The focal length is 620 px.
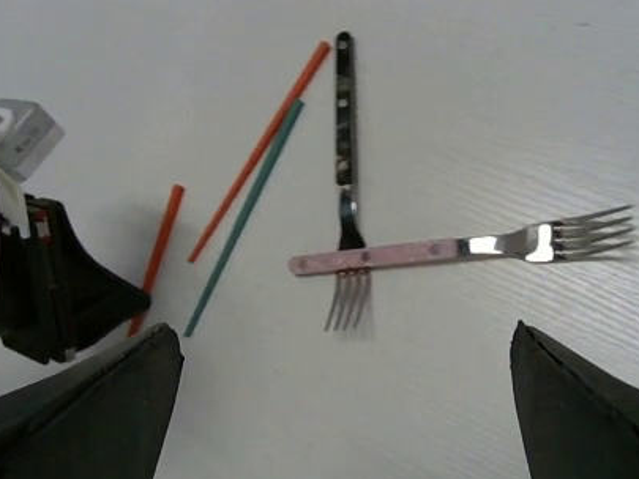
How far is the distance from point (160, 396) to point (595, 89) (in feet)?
1.04

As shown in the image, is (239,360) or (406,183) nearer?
(406,183)

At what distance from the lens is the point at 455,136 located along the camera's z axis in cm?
38.9

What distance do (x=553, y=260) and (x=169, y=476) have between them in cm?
29.5

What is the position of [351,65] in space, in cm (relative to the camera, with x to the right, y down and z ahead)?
(2.2, -12.0, 43.3)

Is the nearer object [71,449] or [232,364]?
[71,449]

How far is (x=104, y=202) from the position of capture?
20.82 inches

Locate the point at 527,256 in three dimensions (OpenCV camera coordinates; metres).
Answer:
(0.120, 0.010, 0.346)

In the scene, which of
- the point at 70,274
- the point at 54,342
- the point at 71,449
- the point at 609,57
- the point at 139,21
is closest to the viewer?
the point at 71,449

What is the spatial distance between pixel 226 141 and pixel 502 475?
0.31 m

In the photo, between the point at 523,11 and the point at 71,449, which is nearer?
the point at 71,449

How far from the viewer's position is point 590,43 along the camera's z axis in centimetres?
36.0

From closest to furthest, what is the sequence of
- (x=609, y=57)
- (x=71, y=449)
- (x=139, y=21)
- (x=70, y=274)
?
(x=71, y=449), (x=609, y=57), (x=70, y=274), (x=139, y=21)

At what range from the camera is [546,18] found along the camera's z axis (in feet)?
1.24

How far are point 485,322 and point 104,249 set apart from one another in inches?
12.52

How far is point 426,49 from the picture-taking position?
41.5cm

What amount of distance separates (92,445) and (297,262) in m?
0.31

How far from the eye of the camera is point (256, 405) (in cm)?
41.1

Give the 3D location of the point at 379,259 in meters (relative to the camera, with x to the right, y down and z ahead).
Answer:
(0.038, 0.013, 0.384)

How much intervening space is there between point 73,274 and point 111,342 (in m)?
0.10

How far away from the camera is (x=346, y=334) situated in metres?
0.39

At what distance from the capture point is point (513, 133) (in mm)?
370

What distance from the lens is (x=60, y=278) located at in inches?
15.17
